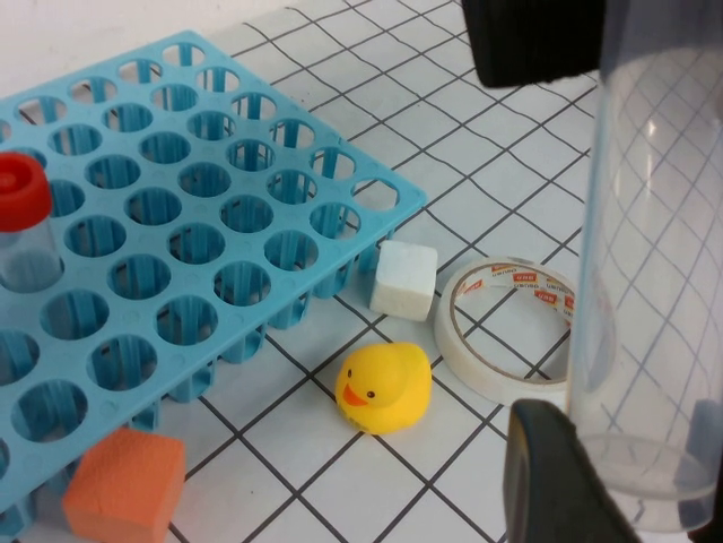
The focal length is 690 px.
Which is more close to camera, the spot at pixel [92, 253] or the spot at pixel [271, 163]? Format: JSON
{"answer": "spot at pixel [92, 253]"}
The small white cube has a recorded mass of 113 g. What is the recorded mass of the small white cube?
The recorded mass of the small white cube is 113 g.
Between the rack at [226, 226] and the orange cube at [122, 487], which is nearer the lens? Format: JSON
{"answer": "orange cube"}
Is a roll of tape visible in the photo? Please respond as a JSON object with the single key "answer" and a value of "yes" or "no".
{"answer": "yes"}
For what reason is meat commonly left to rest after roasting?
Meat is commonly rested after roasting so that it retains more of its juices when it is carved.
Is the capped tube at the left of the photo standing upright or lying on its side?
The capped tube is standing upright.
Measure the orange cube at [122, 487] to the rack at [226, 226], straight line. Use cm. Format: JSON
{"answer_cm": 12.2}
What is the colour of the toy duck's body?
Bright yellow
